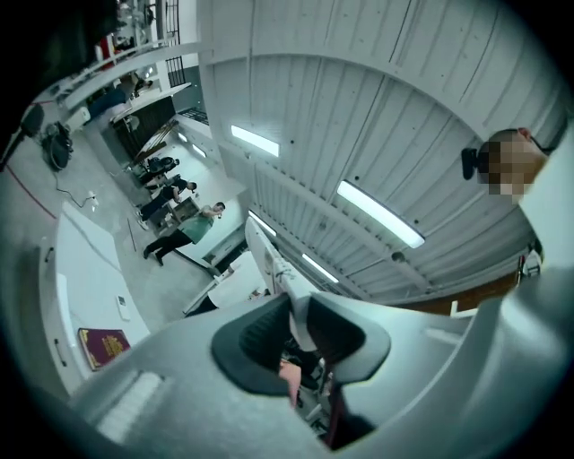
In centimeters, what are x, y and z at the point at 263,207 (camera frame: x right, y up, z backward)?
(-101.1, 66.7, -430.2)

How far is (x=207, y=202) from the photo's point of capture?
3516 mm

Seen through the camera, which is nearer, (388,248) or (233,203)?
(388,248)

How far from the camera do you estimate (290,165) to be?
236.3cm

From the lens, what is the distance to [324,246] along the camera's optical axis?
3.476 meters

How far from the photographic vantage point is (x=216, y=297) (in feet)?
3.559

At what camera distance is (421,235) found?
3.913 ft

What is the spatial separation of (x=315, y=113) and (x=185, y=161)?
534.9cm

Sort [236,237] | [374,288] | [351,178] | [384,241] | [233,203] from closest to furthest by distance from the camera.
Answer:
1. [351,178]
2. [384,241]
3. [374,288]
4. [233,203]
5. [236,237]

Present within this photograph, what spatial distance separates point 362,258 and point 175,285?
3.728m

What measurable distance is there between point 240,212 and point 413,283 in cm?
514.1

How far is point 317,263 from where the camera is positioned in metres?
3.597

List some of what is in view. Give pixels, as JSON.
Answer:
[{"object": "book", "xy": [104, 348]}, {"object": "white table", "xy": [85, 270]}]

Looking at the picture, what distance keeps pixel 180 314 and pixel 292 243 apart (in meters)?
3.260

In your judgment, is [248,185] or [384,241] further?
[248,185]

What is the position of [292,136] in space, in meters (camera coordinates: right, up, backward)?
(-0.026, 1.450, -1.910)

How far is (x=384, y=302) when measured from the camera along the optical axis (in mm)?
2600

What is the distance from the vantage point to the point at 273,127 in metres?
1.987
